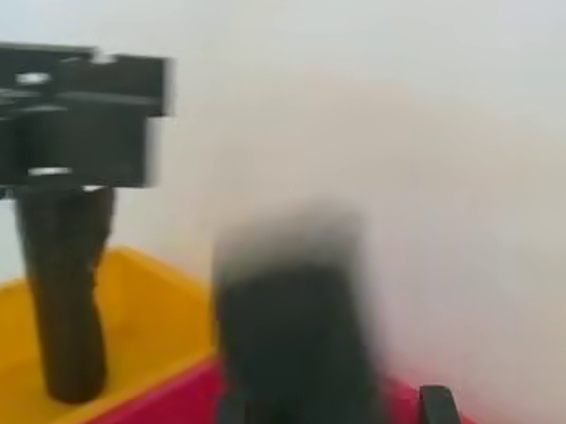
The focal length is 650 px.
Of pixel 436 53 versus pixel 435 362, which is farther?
pixel 435 362

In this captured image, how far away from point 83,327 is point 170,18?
0.250 meters

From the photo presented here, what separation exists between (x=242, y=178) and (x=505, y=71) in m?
0.222

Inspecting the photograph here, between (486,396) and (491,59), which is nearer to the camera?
(491,59)

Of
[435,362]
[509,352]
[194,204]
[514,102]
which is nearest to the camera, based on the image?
[514,102]

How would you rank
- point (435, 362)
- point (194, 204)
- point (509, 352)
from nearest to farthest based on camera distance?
point (509, 352), point (435, 362), point (194, 204)

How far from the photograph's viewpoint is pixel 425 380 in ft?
1.428

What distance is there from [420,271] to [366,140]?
9.3 cm

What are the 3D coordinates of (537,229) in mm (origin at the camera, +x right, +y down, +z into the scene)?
(144, 10, 363)

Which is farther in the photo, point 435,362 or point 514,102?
point 435,362

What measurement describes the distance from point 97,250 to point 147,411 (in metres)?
0.122

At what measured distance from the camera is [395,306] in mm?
440

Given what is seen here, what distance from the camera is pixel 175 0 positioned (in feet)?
1.701

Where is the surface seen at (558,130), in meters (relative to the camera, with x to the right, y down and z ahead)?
(0.147, -0.043, 0.345)

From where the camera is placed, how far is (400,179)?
416 millimetres

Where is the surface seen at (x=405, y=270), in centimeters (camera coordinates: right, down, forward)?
(8.2, 3.9, 42.8)

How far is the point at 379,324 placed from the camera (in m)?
0.453

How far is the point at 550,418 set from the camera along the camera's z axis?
38.0 cm

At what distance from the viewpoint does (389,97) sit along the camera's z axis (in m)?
0.410

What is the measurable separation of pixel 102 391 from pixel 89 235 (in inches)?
5.06

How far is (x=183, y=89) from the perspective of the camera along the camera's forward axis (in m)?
0.533

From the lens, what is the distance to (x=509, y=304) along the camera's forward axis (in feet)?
1.260

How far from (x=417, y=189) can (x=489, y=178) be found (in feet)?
0.162
